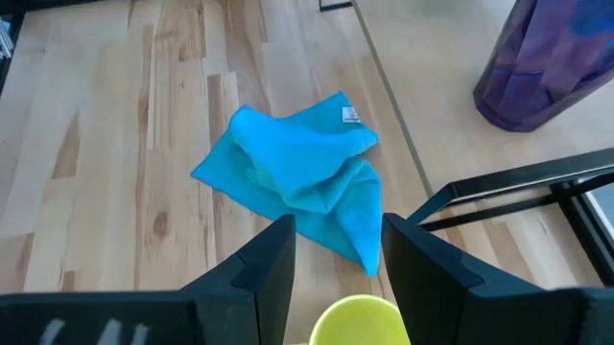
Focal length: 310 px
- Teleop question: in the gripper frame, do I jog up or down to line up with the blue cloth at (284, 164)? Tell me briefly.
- Go down.
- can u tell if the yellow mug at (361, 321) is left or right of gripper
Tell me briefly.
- For the yellow mug at (361, 321), it's right.
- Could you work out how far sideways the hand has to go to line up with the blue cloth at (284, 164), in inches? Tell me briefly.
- Best guess: 1.7 inches to the left.
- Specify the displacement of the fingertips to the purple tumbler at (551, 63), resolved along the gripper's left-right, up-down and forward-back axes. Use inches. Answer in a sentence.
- Move 5.3 inches to the right, 2.0 inches up and 4.1 inches forward.
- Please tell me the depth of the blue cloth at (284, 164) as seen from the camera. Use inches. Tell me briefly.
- That's 13.6 inches.
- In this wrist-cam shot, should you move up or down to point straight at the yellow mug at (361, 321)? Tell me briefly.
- Down, as the camera sees it.
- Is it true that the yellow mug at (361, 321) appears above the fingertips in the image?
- No.
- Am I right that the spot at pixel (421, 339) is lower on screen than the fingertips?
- Yes.
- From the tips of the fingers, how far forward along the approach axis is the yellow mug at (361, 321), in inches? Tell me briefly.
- The yellow mug at (361, 321): 4.4 inches.
